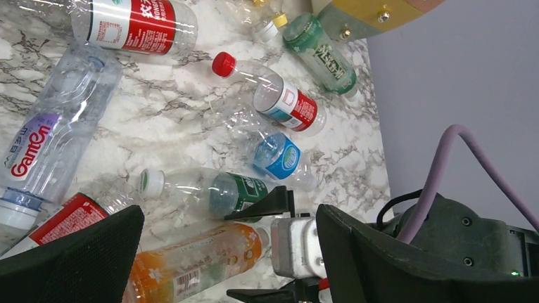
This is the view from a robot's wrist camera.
> From the camera's view, which of the two is not the rightmost: the blue-label bottle at (283, 156) or the red-label bottle at (143, 25)?
the red-label bottle
> If you average the pixel positions of the orange bottle at (188, 271) and the blue-label bottle at (283, 156), is the result to the right or left of the orange bottle at (188, 271)?
right
